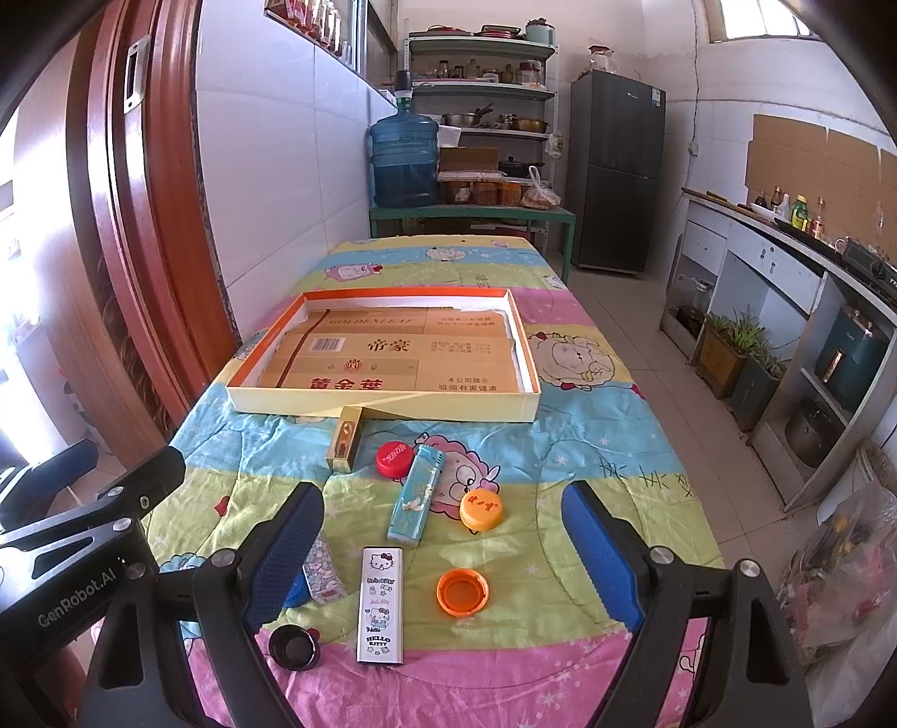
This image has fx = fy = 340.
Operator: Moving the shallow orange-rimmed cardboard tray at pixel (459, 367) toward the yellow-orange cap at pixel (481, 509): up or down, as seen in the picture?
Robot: Down.
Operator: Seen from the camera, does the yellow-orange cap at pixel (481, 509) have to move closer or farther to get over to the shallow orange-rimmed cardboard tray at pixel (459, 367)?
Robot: Farther.
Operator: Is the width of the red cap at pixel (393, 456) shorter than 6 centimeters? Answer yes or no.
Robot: Yes.
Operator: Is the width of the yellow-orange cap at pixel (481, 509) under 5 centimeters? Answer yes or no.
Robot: Yes.
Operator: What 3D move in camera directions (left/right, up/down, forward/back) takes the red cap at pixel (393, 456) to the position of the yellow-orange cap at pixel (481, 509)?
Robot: 6.4 centimeters right; 3.0 centimeters down; 3.7 centimeters back.
